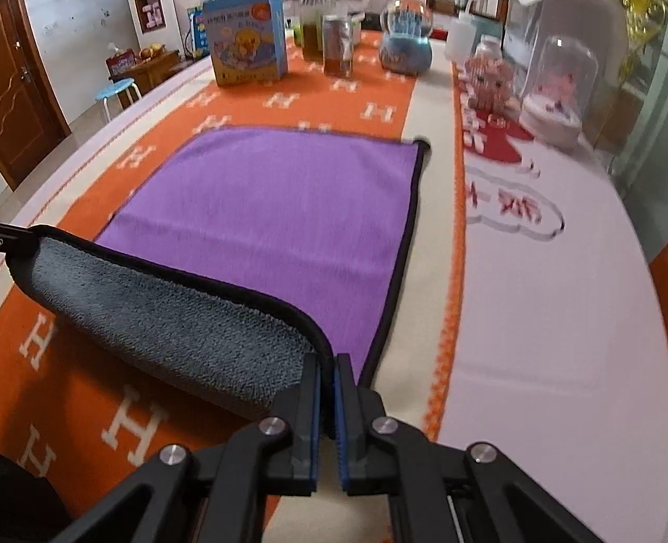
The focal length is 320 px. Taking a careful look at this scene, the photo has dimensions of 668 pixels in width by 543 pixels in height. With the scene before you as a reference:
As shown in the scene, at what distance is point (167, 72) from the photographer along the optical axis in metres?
1.90

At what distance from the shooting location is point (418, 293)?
0.745ft

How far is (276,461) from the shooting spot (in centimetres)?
6.5

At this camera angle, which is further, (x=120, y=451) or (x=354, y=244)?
(x=354, y=244)

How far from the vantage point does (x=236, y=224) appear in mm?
266

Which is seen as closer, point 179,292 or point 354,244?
point 179,292

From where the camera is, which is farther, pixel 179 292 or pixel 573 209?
pixel 573 209

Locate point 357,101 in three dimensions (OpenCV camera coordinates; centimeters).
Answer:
(3.6, -25.2, 42.5)

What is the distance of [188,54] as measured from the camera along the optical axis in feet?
6.60

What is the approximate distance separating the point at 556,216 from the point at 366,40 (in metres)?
0.70

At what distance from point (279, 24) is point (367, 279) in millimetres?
492

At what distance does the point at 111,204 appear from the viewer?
0.30 meters

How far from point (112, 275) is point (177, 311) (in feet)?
0.20

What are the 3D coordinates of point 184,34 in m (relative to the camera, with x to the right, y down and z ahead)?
(-1.211, -1.965, 1.888)

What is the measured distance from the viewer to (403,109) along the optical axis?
1.344 ft

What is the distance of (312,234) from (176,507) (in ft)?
0.74

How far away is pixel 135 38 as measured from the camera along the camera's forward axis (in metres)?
1.89
